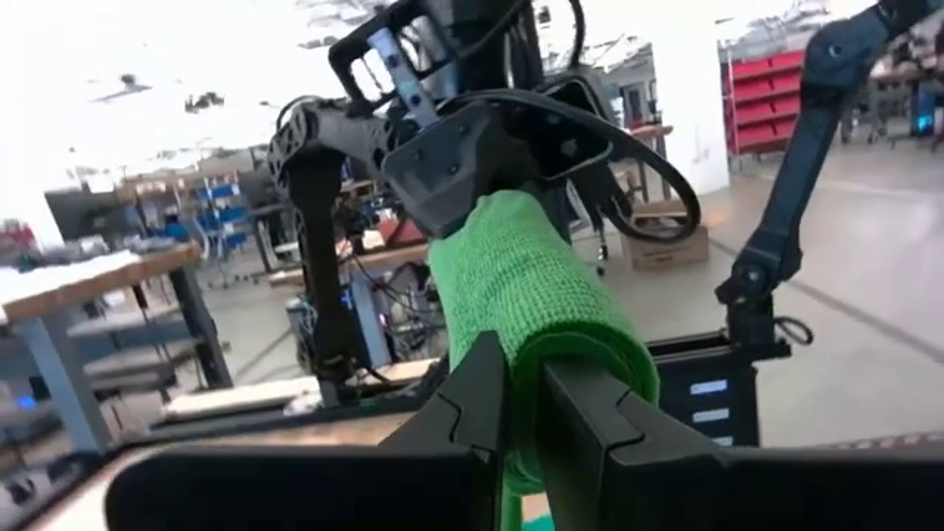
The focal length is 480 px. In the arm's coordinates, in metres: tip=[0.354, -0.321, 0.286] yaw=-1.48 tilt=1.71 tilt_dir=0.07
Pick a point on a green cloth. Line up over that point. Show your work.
Green cloth: at (519, 288)
Where the gripper would land: (519, 352)
Offset right in the picture ≈ 0.003 m
Offset up in the picture ≈ -0.002 m
Picture right, in the arm's axes = (cos(yaw), sin(yaw)) = (cos(-1.48), sin(-1.48)) = (0.091, -0.996)
Picture up, in the arm's axes = (-sin(yaw), cos(yaw)) = (0.996, 0.091)
Move = offset right * picture right + offset up * picture up = 0.003 * (0.091, -0.996) + (-0.002) * (0.996, 0.091) = (-0.002, -0.003) m
Target = tip + move = (0.354, -0.321) + (-0.002, -0.003) = (0.352, -0.324) m
Length of the move = sqrt((-0.002)^2 + (-0.003)^2) = 0.004 m
Already lined up (within 0.02 m)? 0.004 < 0.02, so yes
